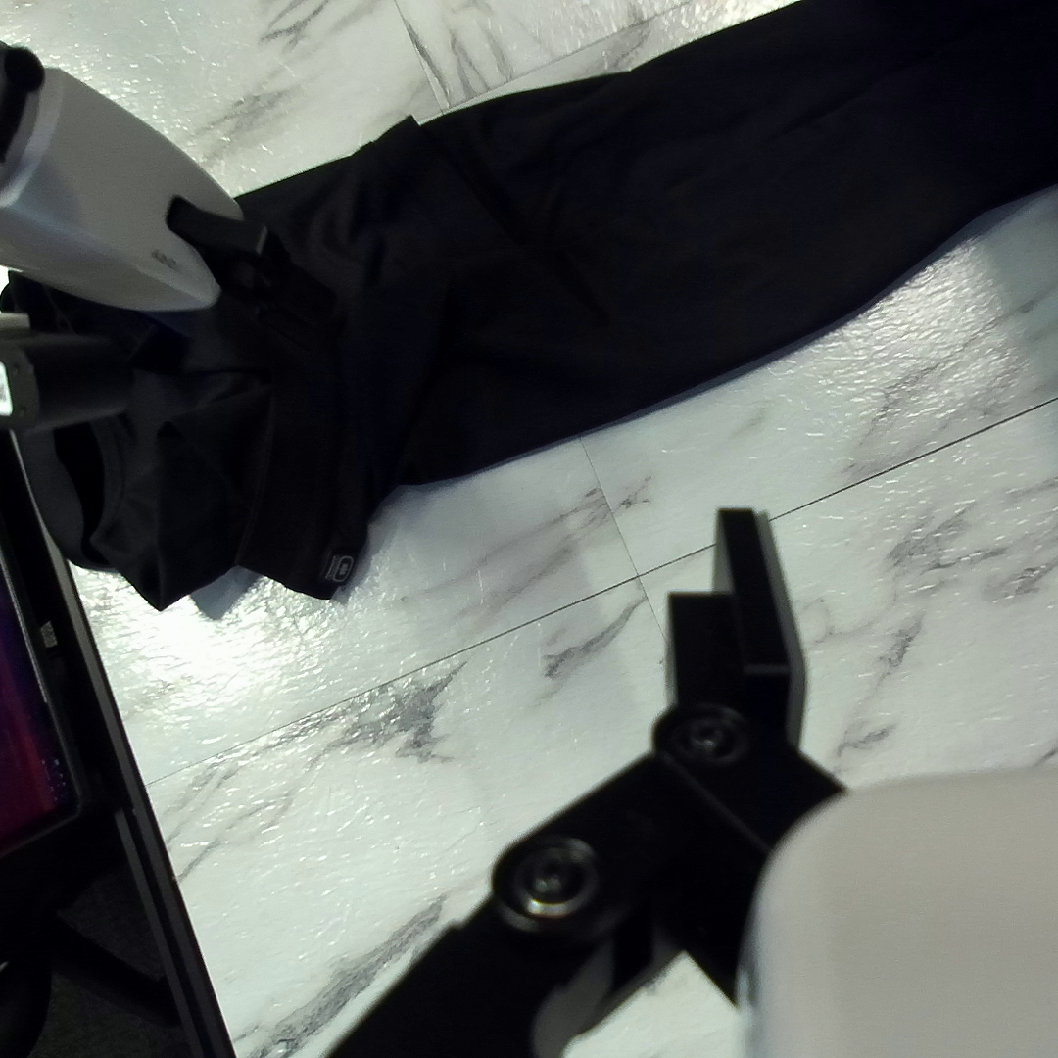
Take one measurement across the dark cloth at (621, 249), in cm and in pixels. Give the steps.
Physical span: about 19.8 cm
Edge pixels: (553, 87), (682, 393)
Span in the image = sqrt((682 - 553)^2 + (393 - 87)^2) = 332 px
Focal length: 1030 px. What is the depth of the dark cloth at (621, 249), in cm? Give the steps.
Distance = focal length * physical span / span in the image = 1030 * 19.8 / 332 = 61.4 cm
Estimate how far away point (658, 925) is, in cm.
10.1
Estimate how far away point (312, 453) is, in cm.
58.2
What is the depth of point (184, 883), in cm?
57.9
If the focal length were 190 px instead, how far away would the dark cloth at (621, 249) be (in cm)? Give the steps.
Distance = focal length * physical span / span in the image = 190 * 19.8 / 332 = 11.3 cm
